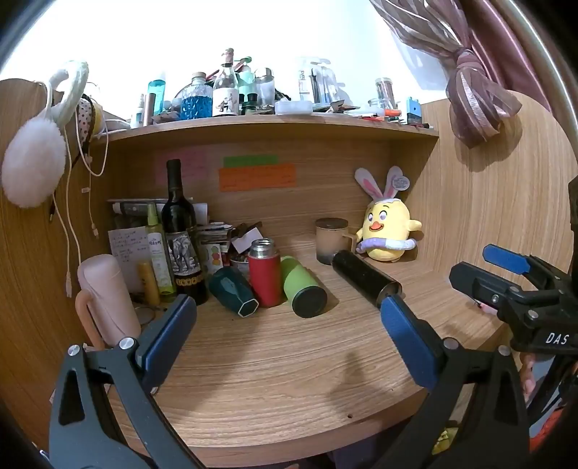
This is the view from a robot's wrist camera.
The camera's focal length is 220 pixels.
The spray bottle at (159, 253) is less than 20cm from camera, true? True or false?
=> False
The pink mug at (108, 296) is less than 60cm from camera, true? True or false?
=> True
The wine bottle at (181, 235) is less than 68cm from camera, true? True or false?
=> True
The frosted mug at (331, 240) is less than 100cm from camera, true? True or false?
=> True
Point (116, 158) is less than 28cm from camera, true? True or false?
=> False
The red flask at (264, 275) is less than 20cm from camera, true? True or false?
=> False
